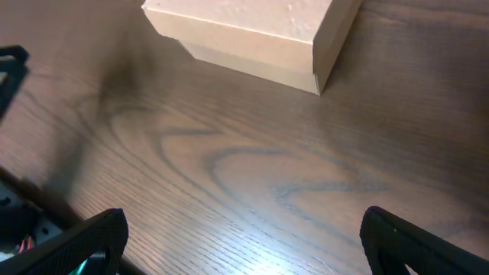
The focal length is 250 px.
Q: Shift needed to aim at the container near (252, 30), excluding any forward motion in inches?
A: Right: 0.3 inches / up: 2.6 inches.
Q: What forward distance along the gripper's axis separates the fingertips from the container near (252, 30) in inches?
A: Approx. 6.1 inches.
